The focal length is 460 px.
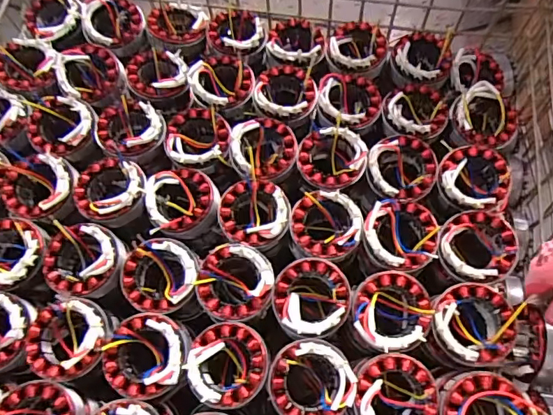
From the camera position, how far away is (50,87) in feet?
2.18

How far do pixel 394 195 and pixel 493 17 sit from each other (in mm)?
336

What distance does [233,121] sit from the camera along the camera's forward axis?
657mm

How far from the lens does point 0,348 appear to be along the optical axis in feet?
1.70

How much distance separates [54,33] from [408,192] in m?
0.55

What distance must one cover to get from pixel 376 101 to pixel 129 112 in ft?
1.09

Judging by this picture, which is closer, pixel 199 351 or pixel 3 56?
pixel 199 351

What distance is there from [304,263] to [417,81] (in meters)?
0.30

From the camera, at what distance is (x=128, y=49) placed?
700 mm

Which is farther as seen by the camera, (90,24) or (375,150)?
(90,24)

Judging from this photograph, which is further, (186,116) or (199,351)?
(186,116)

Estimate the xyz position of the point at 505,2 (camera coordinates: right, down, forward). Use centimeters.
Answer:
(32.5, -29.0, 63.9)

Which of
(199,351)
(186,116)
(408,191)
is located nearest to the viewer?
(199,351)

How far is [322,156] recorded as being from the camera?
629 mm

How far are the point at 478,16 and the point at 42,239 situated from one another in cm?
66.7

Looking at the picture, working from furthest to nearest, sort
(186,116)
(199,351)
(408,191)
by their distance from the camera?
(186,116) → (408,191) → (199,351)

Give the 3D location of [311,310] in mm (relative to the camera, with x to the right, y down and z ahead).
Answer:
(45, 129, 577)

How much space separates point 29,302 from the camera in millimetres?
565

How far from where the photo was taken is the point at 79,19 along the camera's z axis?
698 millimetres

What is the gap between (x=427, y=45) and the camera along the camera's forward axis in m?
0.66

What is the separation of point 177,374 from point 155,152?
289mm

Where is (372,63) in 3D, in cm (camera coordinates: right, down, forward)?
(13.3, -19.9, 63.1)

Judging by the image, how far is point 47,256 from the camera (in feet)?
1.83
